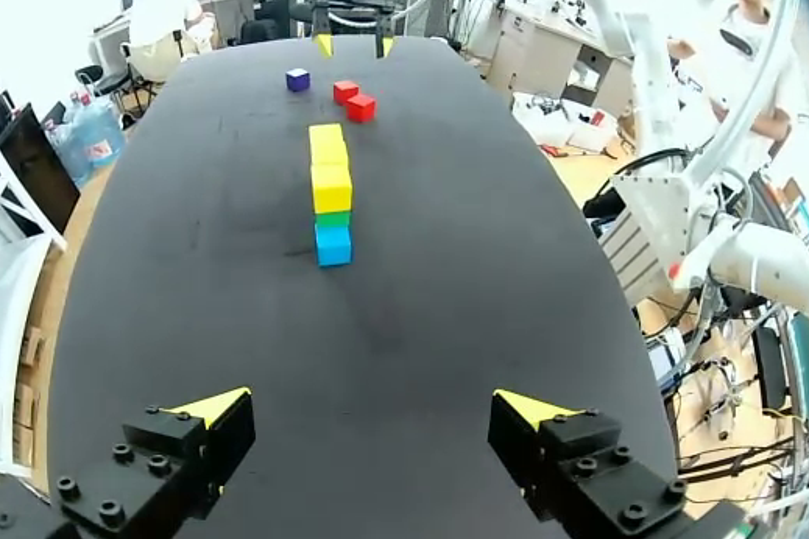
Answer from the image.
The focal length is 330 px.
Tell me if the yellow cube near column 329, row 178 is wider than 50 millimetres.
[A] No [B] Yes
Answer:
[A]
